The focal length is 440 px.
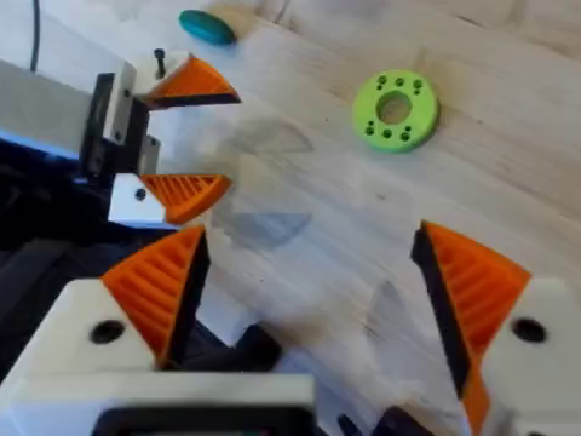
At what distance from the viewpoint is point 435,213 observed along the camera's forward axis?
1.478 feet

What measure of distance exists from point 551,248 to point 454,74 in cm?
20.3

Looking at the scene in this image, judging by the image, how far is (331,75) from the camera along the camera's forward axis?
515 mm

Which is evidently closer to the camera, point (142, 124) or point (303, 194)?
point (142, 124)

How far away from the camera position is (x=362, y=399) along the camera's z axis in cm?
45.4

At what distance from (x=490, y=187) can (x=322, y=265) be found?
0.630 feet

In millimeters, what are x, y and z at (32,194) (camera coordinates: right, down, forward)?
(-237, -22, 414)

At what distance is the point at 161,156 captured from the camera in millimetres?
591

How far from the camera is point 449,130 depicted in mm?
457

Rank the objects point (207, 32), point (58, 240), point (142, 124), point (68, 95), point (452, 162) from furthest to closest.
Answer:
point (207, 32)
point (58, 240)
point (452, 162)
point (142, 124)
point (68, 95)

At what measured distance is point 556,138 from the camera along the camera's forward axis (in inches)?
16.45

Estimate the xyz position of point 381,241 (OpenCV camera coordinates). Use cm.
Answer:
(9.7, 2.5, 46.7)

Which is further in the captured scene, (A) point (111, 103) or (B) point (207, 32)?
(B) point (207, 32)

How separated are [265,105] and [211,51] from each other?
118mm

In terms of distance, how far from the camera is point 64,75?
678 millimetres

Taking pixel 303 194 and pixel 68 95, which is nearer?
pixel 68 95

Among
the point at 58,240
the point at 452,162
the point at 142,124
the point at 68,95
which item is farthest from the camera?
the point at 58,240

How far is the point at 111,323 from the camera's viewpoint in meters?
0.17

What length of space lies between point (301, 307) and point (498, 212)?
227mm

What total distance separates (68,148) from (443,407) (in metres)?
0.41

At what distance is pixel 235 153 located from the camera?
549 millimetres

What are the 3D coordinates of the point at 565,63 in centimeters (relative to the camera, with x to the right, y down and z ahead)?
(27.1, -15.2, 42.4)

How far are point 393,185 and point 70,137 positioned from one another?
1.014ft
